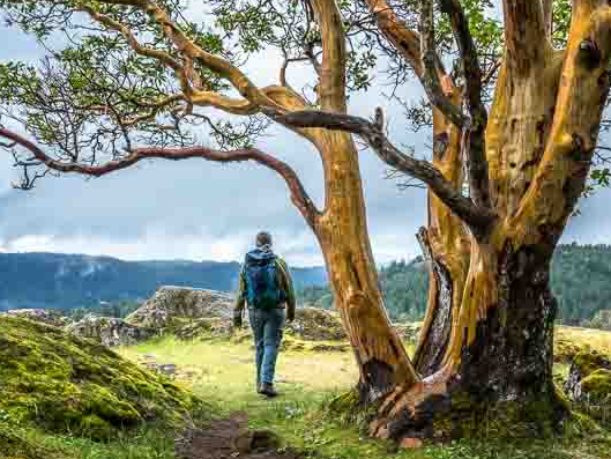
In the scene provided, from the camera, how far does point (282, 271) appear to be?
1261 centimetres

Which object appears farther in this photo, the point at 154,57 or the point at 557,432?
the point at 154,57

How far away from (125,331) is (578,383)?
60.5 feet

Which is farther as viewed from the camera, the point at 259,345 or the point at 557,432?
the point at 259,345

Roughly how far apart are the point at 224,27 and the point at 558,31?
24.4 ft

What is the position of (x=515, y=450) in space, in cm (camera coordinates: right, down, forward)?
(251, 266, 700)

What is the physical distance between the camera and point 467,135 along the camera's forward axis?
6.66m

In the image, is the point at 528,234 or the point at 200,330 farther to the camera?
the point at 200,330

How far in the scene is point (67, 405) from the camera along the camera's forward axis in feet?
23.9

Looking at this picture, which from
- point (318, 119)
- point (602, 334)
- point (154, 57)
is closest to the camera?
point (318, 119)

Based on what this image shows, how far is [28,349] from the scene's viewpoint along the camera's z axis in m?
8.26

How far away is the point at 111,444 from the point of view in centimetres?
719

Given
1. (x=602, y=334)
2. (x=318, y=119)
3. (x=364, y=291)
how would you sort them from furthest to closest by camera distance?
(x=602, y=334) > (x=364, y=291) > (x=318, y=119)

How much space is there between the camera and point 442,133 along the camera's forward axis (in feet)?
36.0

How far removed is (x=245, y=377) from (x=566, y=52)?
12.4 meters

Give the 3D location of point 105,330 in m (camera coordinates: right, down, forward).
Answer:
(-8.86, 4.44, 23.29)

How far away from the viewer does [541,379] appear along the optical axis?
25.6ft

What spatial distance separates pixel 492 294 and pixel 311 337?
16.9 meters

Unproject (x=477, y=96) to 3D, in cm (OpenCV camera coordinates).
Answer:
(200, -157, 647)

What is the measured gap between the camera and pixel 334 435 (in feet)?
29.0

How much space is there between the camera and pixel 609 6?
7.07 metres

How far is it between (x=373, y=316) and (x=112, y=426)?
444 centimetres

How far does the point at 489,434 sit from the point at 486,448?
0.34 meters
